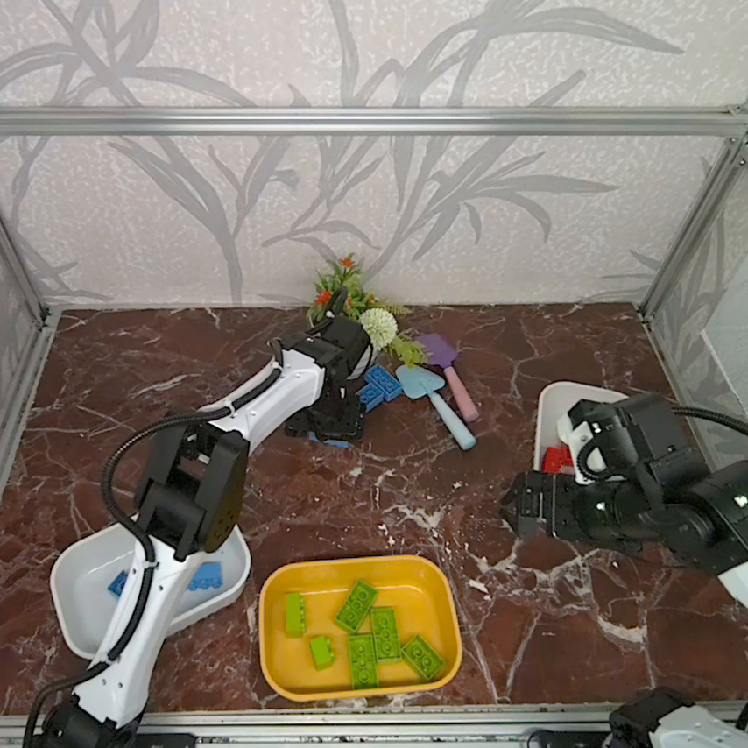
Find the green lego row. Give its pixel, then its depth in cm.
(322, 652), 81.0 cm
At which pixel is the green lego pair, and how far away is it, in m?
(383, 645), 0.819 m
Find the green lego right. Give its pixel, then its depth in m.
(355, 607), 0.852 m
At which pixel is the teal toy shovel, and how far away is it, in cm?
(416, 383), 109.0 cm
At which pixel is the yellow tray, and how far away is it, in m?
(332, 627), 0.846 m
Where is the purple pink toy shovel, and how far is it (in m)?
(441, 350), 1.162 m
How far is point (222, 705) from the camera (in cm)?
79.7
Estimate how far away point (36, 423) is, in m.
1.074
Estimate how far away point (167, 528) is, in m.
0.640
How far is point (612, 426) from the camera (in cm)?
55.6
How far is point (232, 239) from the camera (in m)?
1.152
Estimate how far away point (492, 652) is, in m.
0.837
